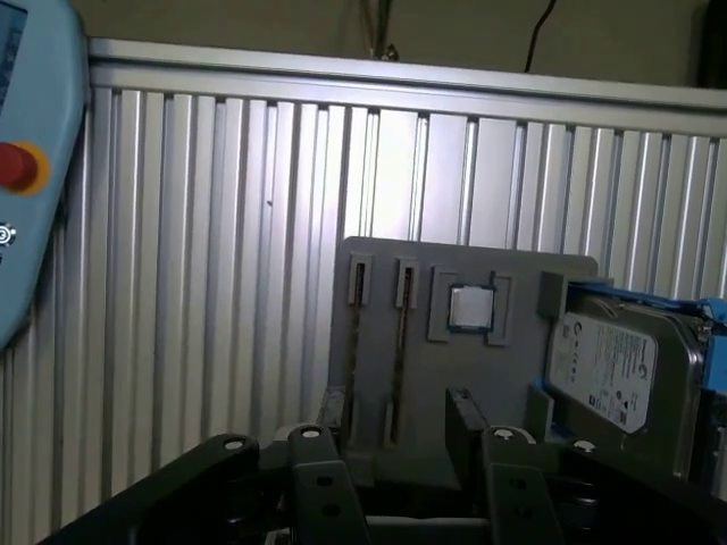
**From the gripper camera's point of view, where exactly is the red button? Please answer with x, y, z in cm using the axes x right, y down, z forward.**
-23.1, -7.5, 29.5

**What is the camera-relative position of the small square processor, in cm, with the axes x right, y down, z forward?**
8.2, 2.3, 34.3

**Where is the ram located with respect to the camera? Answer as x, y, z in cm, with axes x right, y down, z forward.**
2.8, 5.0, 35.1

